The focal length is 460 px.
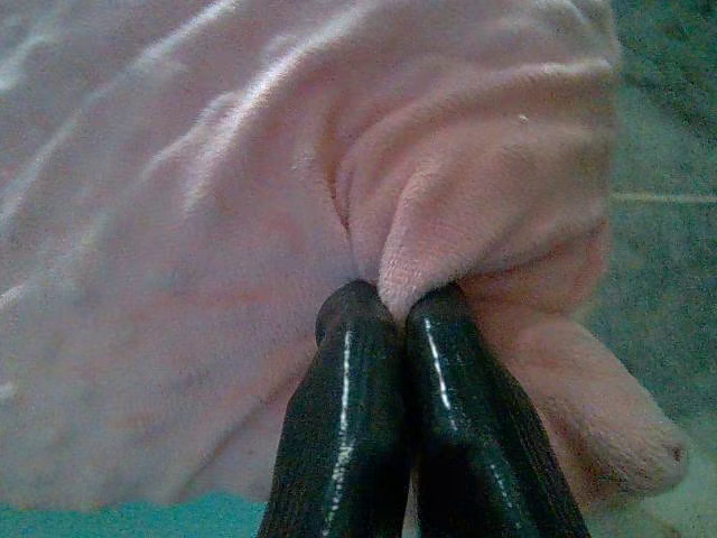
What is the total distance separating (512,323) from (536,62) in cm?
5.9

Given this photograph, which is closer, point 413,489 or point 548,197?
point 413,489

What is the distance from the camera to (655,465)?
7.3 centimetres

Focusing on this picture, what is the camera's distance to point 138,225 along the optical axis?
0.113 m

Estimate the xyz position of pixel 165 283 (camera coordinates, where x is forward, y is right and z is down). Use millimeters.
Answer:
(111, -47, 4)

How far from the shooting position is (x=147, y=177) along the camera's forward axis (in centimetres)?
11.4

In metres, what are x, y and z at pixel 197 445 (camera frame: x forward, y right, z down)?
(0.111, -0.039, 0.043)

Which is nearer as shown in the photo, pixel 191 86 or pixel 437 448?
pixel 437 448

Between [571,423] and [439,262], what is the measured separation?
0.036 m

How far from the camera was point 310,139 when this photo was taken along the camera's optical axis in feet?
0.333

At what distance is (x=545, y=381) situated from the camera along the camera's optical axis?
3.43 inches

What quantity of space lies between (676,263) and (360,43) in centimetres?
47.0

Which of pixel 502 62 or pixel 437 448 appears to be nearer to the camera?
pixel 437 448

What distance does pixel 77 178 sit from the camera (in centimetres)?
12.4

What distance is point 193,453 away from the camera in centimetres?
11.1

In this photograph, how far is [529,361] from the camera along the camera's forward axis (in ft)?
0.299

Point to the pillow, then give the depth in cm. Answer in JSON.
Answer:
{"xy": [448, 224], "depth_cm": 8.5}

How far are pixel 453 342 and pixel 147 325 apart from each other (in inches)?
3.11
